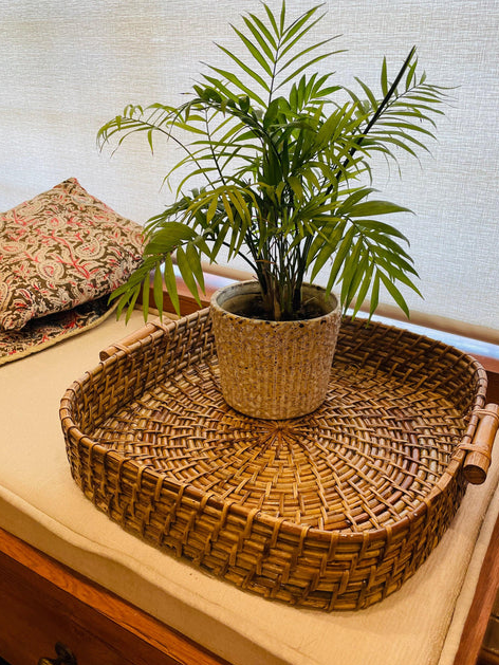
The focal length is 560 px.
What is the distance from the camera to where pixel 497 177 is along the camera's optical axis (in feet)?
3.03

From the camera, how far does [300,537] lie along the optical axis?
1.67 feet

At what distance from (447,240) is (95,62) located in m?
0.93

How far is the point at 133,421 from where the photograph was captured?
779 mm

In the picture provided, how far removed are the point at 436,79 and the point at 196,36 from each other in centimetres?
52

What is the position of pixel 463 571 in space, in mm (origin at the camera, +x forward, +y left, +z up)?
(623, -237, -265)

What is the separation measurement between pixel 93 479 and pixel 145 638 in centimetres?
19

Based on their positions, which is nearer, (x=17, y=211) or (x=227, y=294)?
(x=227, y=294)

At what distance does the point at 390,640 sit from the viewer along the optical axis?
537 mm

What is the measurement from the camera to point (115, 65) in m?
1.31

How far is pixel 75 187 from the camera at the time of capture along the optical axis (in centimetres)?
134

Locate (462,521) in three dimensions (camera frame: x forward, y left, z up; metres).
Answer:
(0.69, -0.26, -0.23)

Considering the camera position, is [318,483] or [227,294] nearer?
[318,483]

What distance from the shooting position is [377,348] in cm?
91

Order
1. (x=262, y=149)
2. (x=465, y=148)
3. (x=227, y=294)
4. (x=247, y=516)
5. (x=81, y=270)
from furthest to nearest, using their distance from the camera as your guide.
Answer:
(x=81, y=270), (x=465, y=148), (x=227, y=294), (x=262, y=149), (x=247, y=516)

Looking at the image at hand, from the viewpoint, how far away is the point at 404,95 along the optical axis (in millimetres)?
740

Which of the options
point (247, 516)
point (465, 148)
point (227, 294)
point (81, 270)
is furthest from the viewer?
point (81, 270)

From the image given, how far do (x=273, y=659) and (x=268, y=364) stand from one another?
1.07 ft

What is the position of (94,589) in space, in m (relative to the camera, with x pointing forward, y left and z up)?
(0.70, 0.19, -0.32)

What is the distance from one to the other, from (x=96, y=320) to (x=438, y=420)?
74 centimetres

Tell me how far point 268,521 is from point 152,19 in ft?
3.68

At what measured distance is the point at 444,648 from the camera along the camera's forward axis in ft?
1.78

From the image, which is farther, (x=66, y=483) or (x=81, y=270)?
(x=81, y=270)
